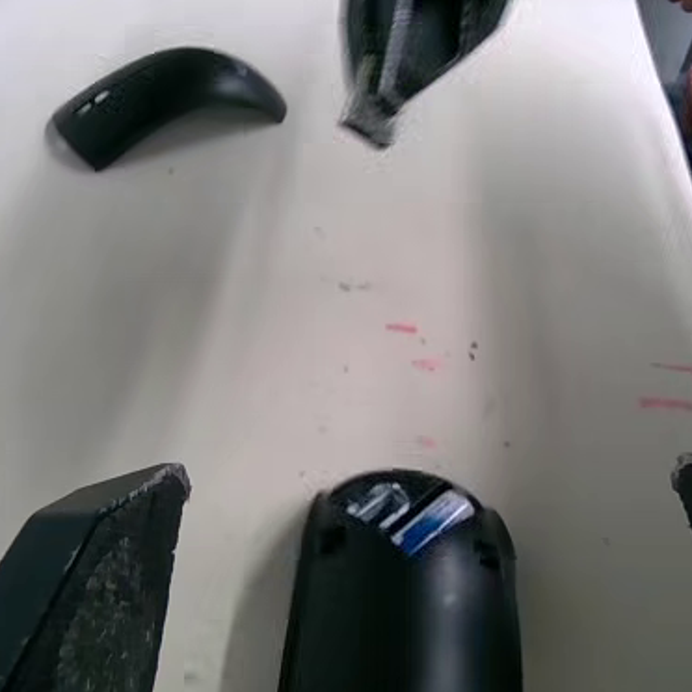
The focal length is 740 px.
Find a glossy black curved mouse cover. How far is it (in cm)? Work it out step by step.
Pixel: (168, 101)
Edges: (54, 131), (261, 76)
Span in pixels = √((261 - 54)² + (131 - 76)²) = 214 px
Actual span ≈ 10.2 cm
Depth = focal length · actual span / span in pixels = 740 · 10.2 / 214 = 35.3 cm
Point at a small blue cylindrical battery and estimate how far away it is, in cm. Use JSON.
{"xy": [423, 518], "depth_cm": 19.5}
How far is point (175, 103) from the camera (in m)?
0.337
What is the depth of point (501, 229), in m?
0.322
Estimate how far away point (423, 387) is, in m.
0.257
